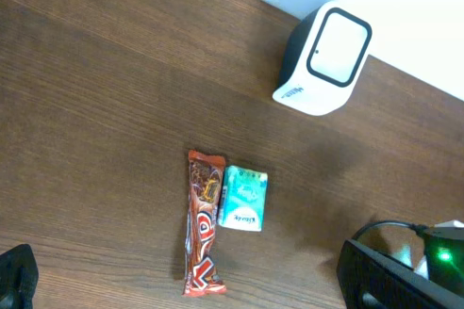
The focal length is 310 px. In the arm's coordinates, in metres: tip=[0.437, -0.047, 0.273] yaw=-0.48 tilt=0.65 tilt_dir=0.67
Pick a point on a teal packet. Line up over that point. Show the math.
Teal packet: at (246, 182)
Going straight down, the gripper lands at: (118, 208)
Error right in the image ≈ 0.151 m
Error up in the image ≈ 0.032 m
Image right, in the arm's axes = (cos(yaw), sin(yaw)) = (cos(-0.48), sin(-0.48)) = (0.887, -0.462)
Image up, in the arm's axes = (-sin(yaw), cos(yaw)) = (0.462, 0.887)
Move = error right × image right + error up × image up = 0.151 × (0.887, -0.462) + 0.032 × (0.462, 0.887) = (0.149, -0.041) m
Goal = tip + move = (0.437, -0.047) + (0.149, -0.041) = (0.586, -0.088) m
Distance to move = √(0.149² + (-0.041)²) = 0.155 m
Lined up before the move (within 0.02 m)? 0.155 ≥ 0.02, so no
